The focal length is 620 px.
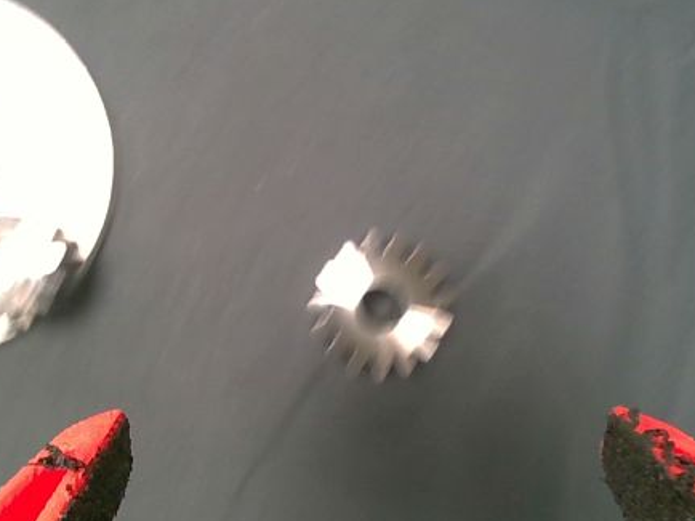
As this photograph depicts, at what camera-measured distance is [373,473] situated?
0.253m

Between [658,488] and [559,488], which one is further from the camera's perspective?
[559,488]

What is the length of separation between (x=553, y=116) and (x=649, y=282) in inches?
3.13

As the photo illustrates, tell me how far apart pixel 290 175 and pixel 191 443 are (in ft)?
0.380

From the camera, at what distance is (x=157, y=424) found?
0.246m

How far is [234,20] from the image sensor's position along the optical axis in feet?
0.792

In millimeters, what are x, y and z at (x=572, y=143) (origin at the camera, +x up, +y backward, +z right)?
(47, -254, 91)

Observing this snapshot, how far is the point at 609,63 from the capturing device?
254mm

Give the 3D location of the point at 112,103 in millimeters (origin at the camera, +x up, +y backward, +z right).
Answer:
(62, -239, -93)

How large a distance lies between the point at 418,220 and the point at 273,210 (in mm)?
59

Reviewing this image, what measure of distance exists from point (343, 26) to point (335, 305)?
0.112 metres

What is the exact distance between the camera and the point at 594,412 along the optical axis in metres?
0.258

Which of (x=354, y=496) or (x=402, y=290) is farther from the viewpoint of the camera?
(x=354, y=496)

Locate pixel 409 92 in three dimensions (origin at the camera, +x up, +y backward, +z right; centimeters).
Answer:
(6.7, -24.9, 2.4)

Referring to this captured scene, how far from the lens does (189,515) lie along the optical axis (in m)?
0.247

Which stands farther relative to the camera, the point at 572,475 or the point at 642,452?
the point at 572,475

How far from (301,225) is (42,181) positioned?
4.05 inches

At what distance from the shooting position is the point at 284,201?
9.72 inches

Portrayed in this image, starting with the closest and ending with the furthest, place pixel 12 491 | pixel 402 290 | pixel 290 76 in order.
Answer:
1. pixel 12 491
2. pixel 402 290
3. pixel 290 76

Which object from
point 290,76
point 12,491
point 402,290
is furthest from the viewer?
point 290,76

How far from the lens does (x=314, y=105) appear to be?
24.6 centimetres

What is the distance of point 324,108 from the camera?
247 mm

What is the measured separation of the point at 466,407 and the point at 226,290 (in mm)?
109
